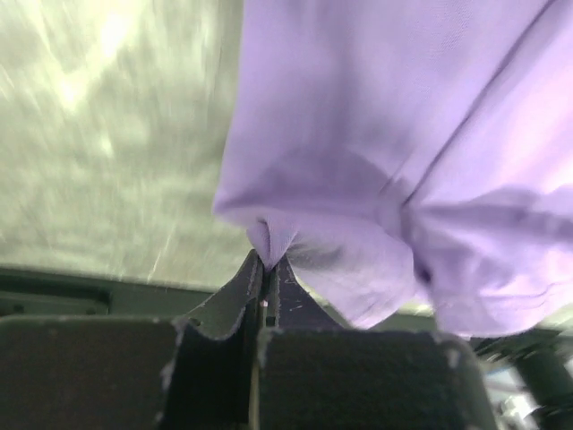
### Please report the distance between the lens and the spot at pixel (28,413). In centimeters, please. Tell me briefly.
The depth of the spot at pixel (28,413) is 2.9cm.

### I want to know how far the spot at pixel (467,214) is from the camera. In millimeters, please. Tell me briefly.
The spot at pixel (467,214) sits 210mm from the camera.

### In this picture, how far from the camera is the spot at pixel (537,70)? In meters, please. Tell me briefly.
The spot at pixel (537,70) lies at roughly 0.154m from the camera.

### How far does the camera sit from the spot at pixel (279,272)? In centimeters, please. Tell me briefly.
Measured from the camera, the spot at pixel (279,272) is 11.4cm away.

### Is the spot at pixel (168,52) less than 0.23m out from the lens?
Yep

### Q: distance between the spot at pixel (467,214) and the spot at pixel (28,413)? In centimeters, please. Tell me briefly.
distance from the spot at pixel (467,214) to the spot at pixel (28,413) is roughly 22.5cm

